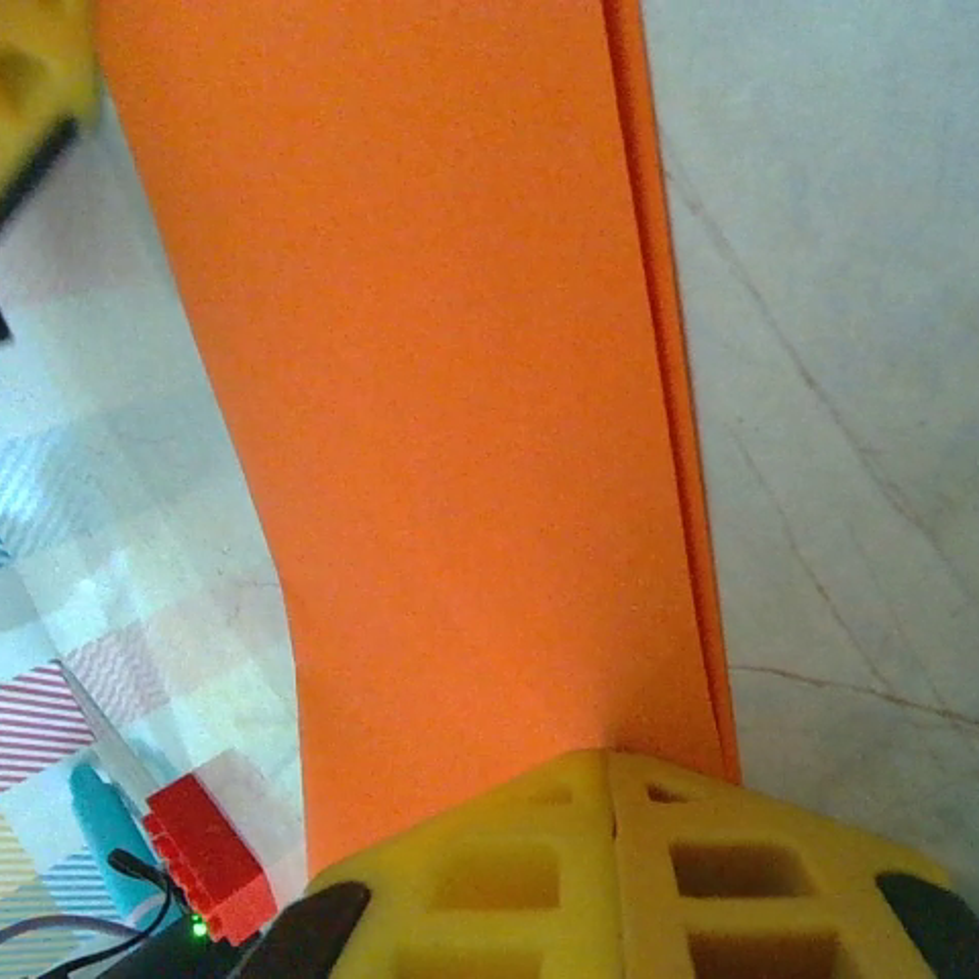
[INFO] the sheet near (419,368) alignment move from the gripper axis (cm; positive means right and up): -2.0, +4.9
[INFO] forward distance from the gripper tips along the tool axis to the sheet near (419,368) (cm): 0.8
